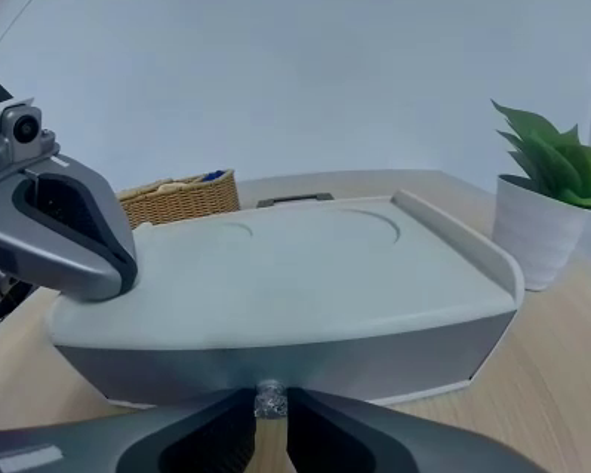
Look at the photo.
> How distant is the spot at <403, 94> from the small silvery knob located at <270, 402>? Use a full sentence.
The segment joining the small silvery knob located at <270, 402> and the spot at <403, 94> has a length of 93.0 cm.
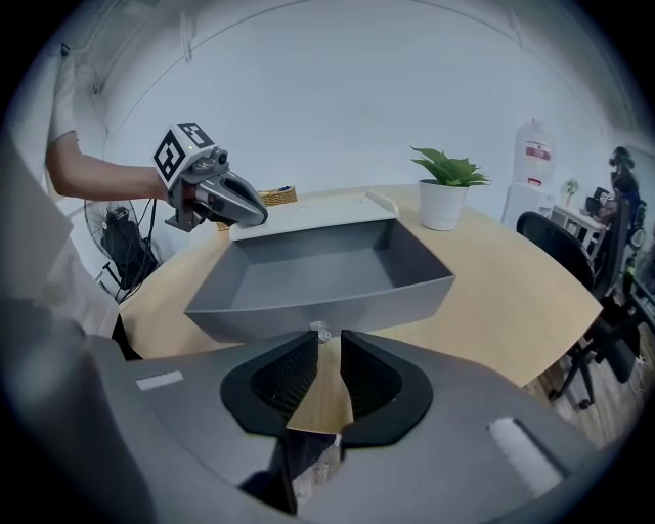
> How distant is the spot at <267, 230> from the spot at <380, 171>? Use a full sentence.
The segment joining the spot at <380, 171> and the spot at <267, 230> has a length of 89.3 cm.
